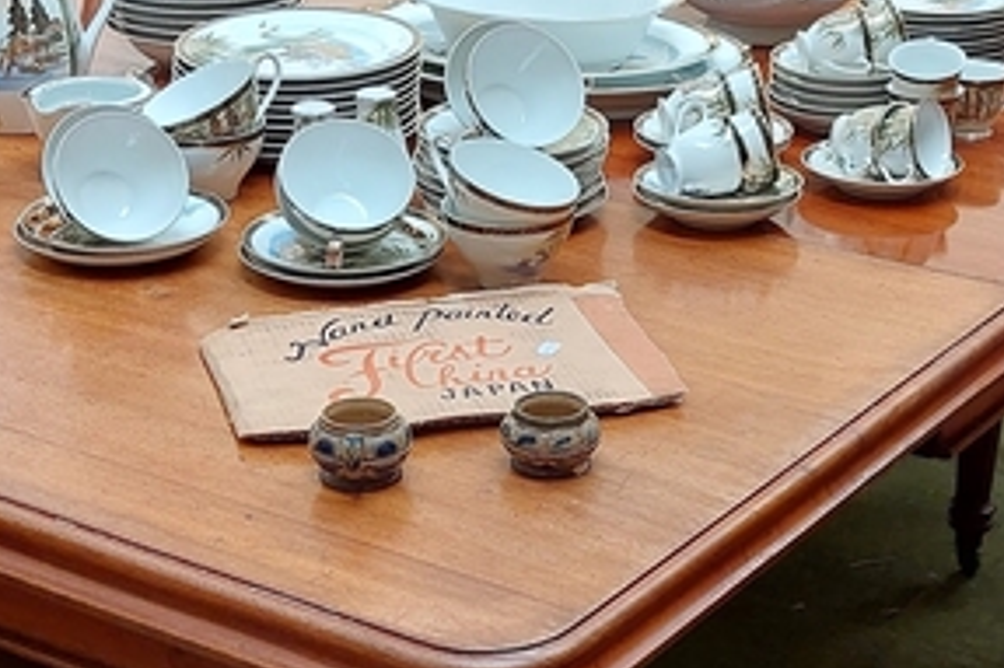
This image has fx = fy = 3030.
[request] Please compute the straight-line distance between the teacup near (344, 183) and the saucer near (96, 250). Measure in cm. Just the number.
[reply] 18.7
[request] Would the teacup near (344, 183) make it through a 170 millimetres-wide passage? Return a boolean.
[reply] True
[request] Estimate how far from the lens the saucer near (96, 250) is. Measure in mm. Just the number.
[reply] 2154
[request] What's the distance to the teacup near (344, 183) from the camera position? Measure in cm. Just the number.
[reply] 219.6
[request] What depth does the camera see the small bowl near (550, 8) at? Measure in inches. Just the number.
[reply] 99.4
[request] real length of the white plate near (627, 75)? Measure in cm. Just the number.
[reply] 27.7
